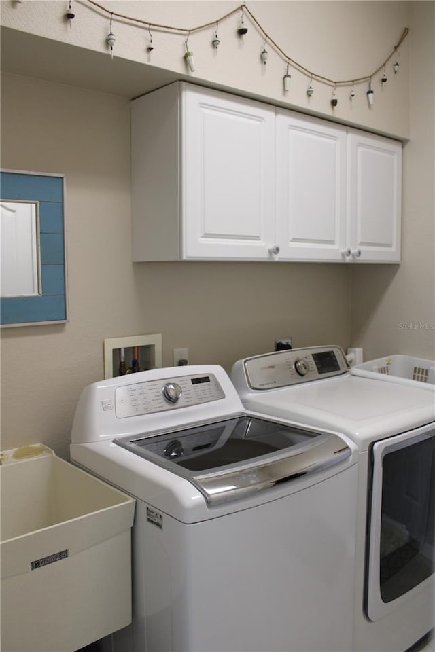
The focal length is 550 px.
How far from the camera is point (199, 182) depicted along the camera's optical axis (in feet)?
5.94

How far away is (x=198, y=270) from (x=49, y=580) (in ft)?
4.36

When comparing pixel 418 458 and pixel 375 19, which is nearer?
pixel 418 458

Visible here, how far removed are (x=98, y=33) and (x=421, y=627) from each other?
7.48 ft

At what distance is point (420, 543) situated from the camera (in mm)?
2031

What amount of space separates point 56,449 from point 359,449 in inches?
40.1

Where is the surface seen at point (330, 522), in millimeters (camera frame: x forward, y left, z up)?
(1580, -327, -568)

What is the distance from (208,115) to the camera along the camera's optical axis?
182cm

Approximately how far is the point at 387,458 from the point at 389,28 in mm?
1941

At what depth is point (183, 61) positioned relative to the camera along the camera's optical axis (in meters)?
1.72

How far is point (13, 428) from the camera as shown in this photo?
1.78 metres

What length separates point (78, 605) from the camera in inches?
53.1

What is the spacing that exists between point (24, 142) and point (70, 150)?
165mm

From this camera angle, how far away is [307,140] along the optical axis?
84.1 inches

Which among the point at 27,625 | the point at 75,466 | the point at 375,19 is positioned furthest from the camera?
the point at 375,19

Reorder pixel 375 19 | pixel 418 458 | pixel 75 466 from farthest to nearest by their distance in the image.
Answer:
pixel 375 19 > pixel 418 458 > pixel 75 466

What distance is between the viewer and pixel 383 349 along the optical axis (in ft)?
9.32

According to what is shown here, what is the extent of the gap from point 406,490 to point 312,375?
594 mm

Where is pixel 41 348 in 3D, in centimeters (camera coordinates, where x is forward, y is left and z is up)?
(184, 59, -7)

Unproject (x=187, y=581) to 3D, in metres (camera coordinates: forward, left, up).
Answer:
(1.28, 0.07, -0.60)

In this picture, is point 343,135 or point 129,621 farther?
point 343,135

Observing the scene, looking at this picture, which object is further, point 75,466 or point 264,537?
point 75,466

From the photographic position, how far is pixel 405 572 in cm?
193
